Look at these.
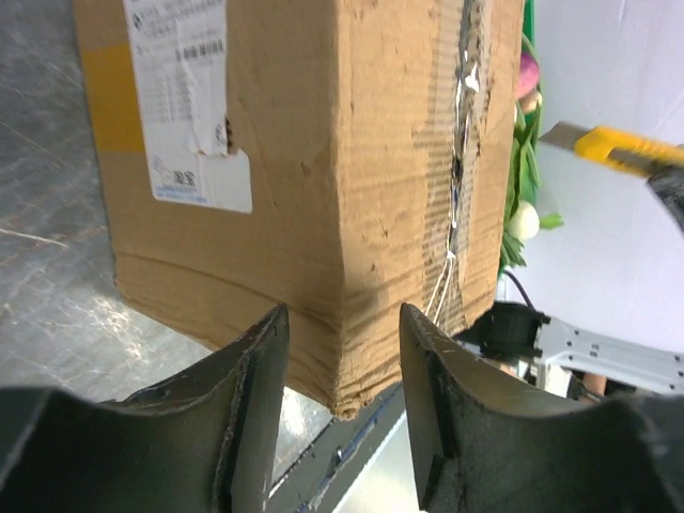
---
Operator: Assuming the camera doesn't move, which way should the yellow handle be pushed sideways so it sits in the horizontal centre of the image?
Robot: left
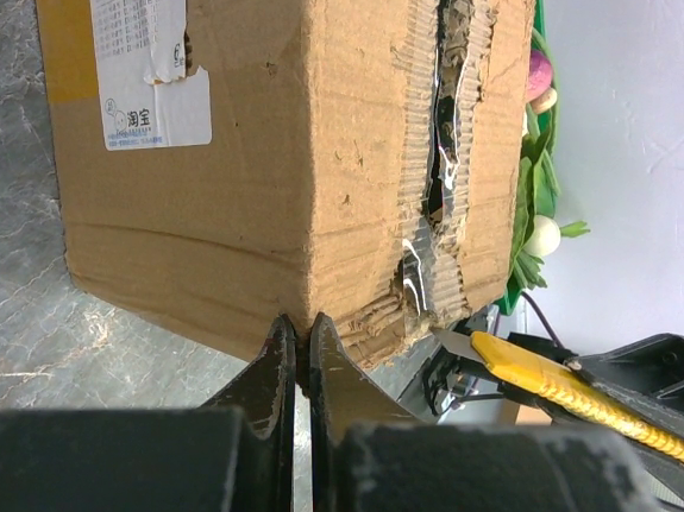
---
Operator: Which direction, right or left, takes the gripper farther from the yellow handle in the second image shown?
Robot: left
